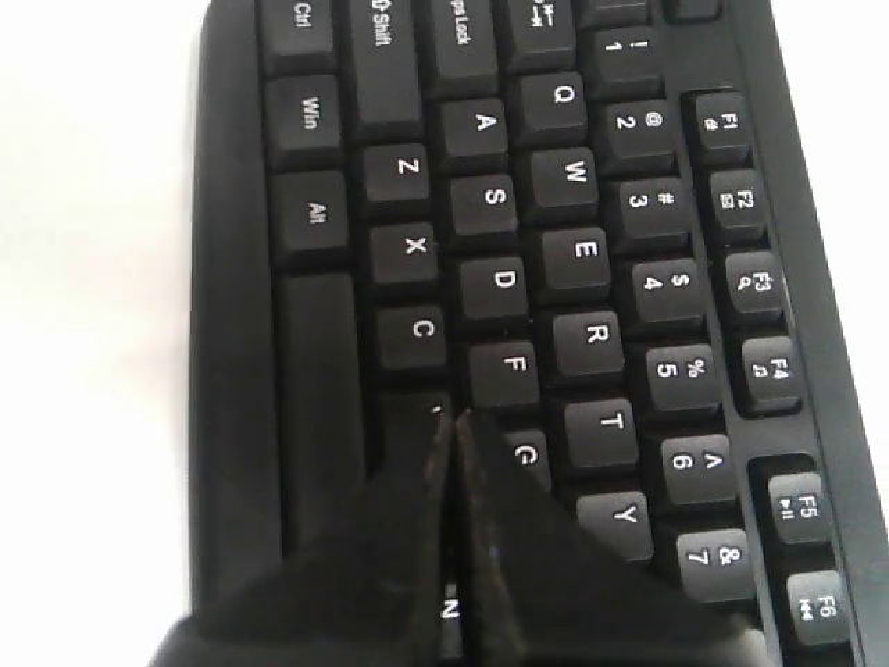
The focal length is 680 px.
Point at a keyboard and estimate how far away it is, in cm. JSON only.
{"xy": [529, 211], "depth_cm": 15.4}
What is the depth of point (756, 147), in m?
0.160
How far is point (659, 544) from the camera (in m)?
0.140
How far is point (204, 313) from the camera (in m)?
0.153
